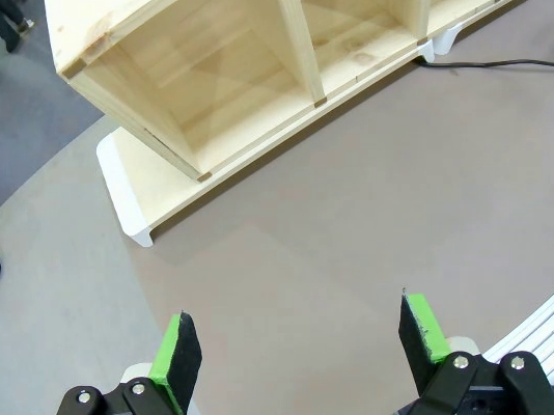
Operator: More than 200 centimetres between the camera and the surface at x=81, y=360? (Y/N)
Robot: N.
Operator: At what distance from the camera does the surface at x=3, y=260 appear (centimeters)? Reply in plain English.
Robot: It's about 167.9 centimetres away.
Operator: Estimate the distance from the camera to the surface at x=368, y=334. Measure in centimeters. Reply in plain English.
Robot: About 46.9 centimetres.
